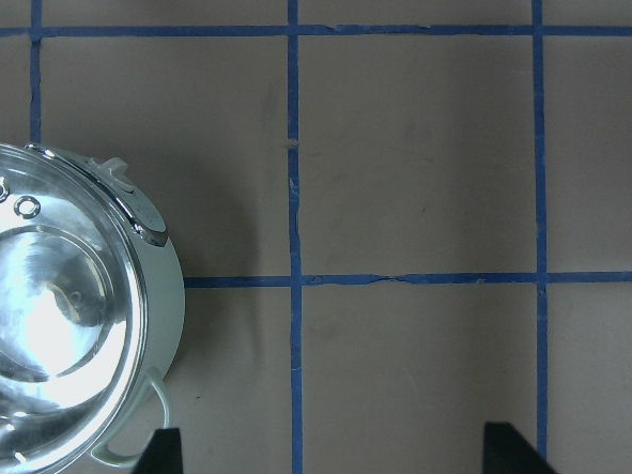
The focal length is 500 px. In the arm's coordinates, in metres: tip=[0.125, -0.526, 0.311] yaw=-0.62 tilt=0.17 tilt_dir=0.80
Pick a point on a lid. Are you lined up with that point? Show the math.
Lid: at (46, 300)
Where the gripper would land: (298, 336)
Gap right in the image ≈ -0.205 m
Gap up in the image ≈ 0.041 m
Image right, in the arm's axes = (cos(yaw), sin(yaw)) = (cos(-0.62), sin(-0.62)) = (0.814, -0.581)
Image up, in the arm's axes = (-sin(yaw), cos(yaw)) = (0.581, 0.814)
Move = gap right × image right + gap up × image up = -0.205 × (0.814, -0.581) + 0.041 × (0.581, 0.814) = (-0.143, 0.152) m
New position = tip + move = (0.125, -0.526) + (-0.143, 0.152) = (-0.018, -0.374) m
Distance to move = √((-0.143)² + 0.152²) = 0.209 m
Lined up (within 0.02 m)? 0.209 ≥ 0.02, so no
